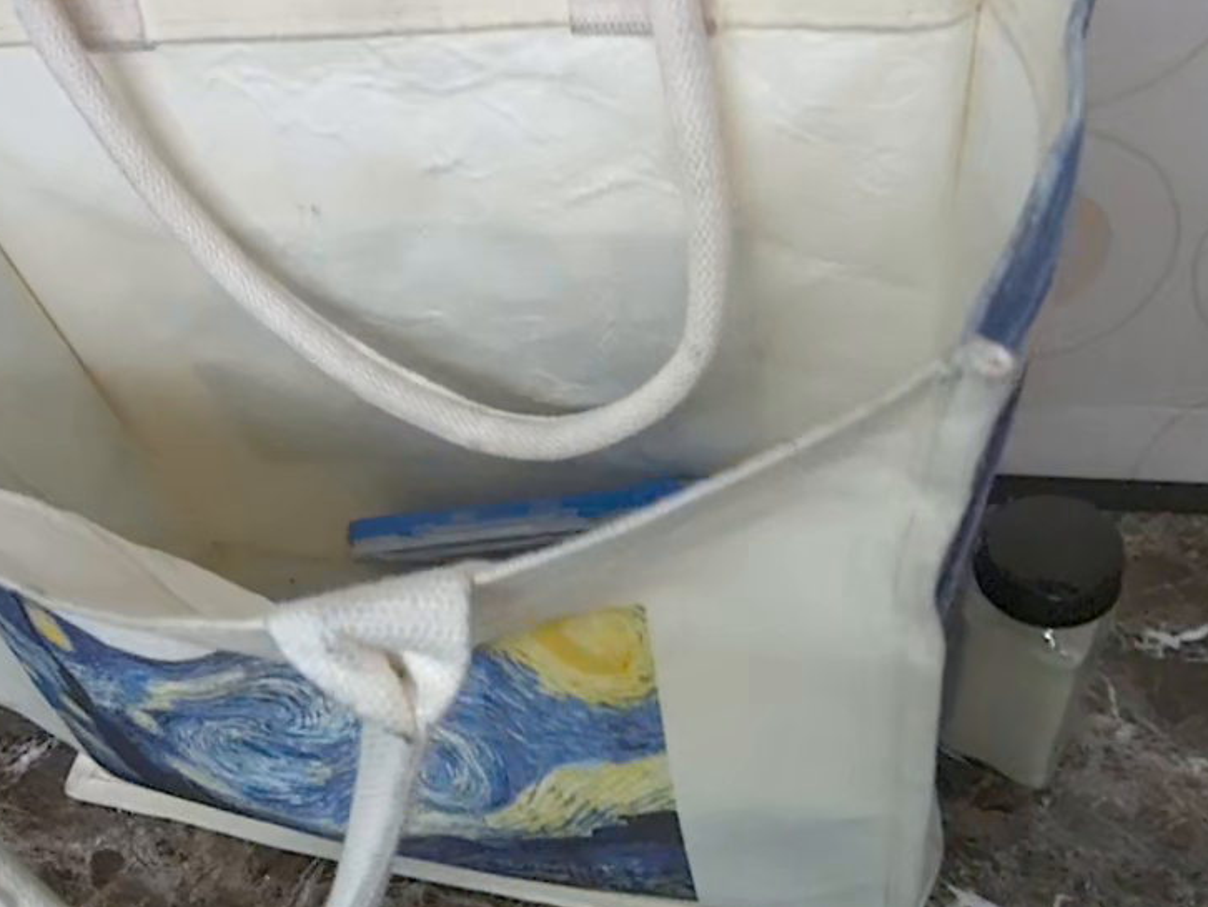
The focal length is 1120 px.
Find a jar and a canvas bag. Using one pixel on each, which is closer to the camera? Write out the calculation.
Jar: pixel (1022, 659), depth: about 37.1 cm
Canvas bag: pixel (787, 726), depth: about 27.0 cm
Comparison: 27.0 < 37.1
Closer to the camera: canvas bag
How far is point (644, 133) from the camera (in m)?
0.300
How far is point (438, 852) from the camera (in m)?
0.362
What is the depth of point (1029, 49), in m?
0.231
